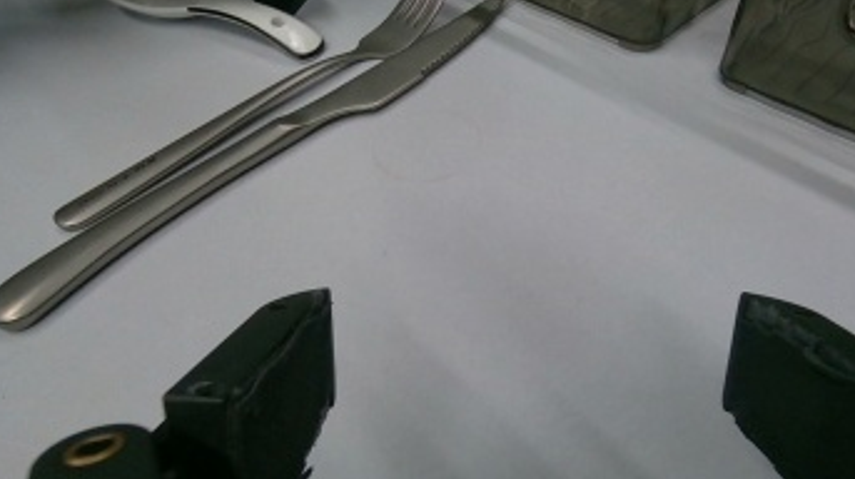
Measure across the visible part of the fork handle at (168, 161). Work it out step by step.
Physical span ≈ 12.7 cm
Edges: (61, 224), (359, 52)
Span in pixels = √((359 - 61)² + (224 - 52)²) = 344 px
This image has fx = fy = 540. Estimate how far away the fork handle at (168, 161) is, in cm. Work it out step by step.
Depth = focal length · physical span / span in pixels = 540 · 12.7 / 344 = 19.9 cm
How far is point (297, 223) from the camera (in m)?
0.17
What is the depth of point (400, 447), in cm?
12.7
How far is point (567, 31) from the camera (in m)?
0.23
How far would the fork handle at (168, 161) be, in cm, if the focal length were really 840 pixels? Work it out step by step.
Depth = focal length · physical span / span in pixels = 840 · 12.7 / 344 = 31.0 cm
